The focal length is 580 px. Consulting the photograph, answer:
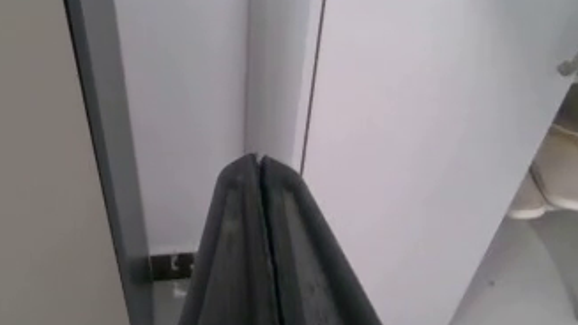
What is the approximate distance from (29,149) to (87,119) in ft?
0.20

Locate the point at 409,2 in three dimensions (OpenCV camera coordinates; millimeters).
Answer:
(87, -118, 460)

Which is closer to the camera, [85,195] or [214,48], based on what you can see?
[85,195]

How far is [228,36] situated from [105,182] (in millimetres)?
324

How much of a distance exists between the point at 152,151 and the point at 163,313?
1.089 feet

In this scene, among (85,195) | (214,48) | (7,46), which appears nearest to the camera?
(7,46)

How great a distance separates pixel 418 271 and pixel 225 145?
1.120 ft

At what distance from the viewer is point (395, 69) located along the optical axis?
0.50 m

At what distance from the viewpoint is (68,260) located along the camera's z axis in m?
0.58

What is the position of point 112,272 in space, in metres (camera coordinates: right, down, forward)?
(-0.192, 0.119, 0.610)

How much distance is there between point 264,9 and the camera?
24.72 inches

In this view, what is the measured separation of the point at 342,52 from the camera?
18.69 inches

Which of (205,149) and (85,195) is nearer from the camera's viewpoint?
(85,195)

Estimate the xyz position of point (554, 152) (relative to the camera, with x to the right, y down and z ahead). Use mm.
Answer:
(362, -11, 869)

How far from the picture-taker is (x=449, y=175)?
61.8 cm

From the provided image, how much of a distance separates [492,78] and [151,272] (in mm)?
706

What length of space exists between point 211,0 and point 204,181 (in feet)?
1.03

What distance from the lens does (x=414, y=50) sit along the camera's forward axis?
1.615 feet

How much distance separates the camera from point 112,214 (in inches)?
21.44

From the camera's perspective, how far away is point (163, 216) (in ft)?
3.23

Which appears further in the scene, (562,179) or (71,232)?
(562,179)

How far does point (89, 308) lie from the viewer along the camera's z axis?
0.65m

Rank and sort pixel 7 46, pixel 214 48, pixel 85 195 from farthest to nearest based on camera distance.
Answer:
pixel 214 48
pixel 85 195
pixel 7 46
